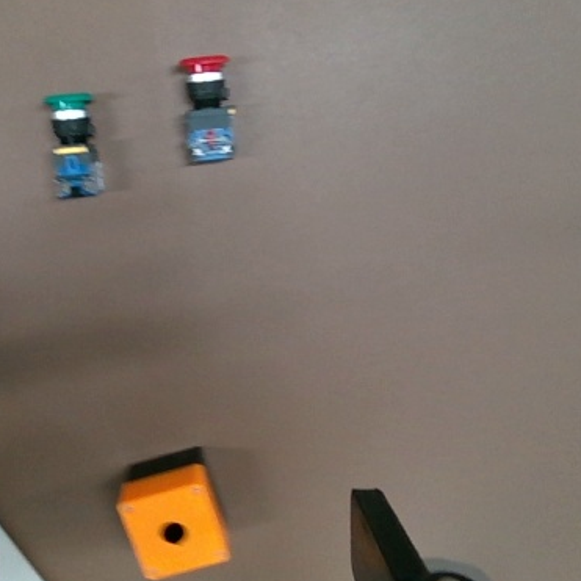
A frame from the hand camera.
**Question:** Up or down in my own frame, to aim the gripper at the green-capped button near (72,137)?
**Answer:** up

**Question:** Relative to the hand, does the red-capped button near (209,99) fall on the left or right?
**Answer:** right

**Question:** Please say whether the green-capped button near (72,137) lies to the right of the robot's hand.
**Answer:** no

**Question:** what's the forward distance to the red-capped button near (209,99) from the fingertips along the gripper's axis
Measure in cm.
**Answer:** 31.7 centimeters

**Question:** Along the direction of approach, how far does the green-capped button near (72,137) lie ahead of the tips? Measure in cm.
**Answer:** 31.7 centimeters

